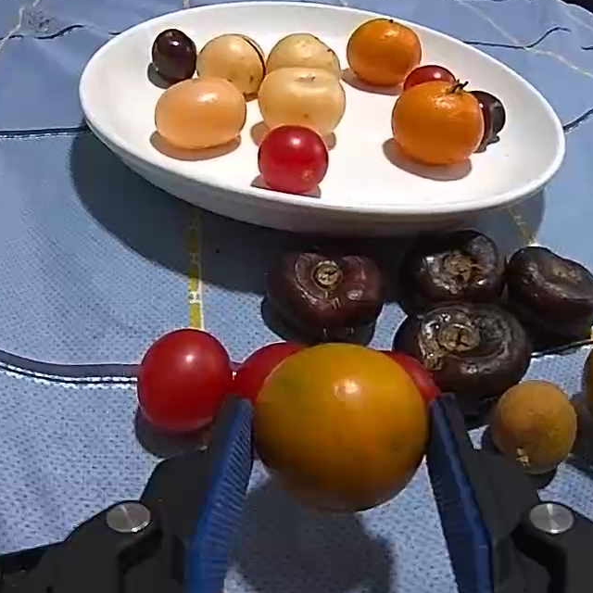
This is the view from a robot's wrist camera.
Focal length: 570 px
1. Using a heat-style depth colormap where near is light and far is dark, would the orange fruit seen at (384, 51) or the yellow-orange round fruit seen at (337, 414) be the darker patch? Answer the yellow-orange round fruit seen at (337, 414) or the orange fruit seen at (384, 51). Return JSON.
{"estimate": "the orange fruit"}
2. If a ripple spread out evenly in all directions from the camera, which object would it pass second, the yellow-orange round fruit seen at (337, 414) or the orange fruit seen at (384, 51)? Return JSON.
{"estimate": "the orange fruit"}
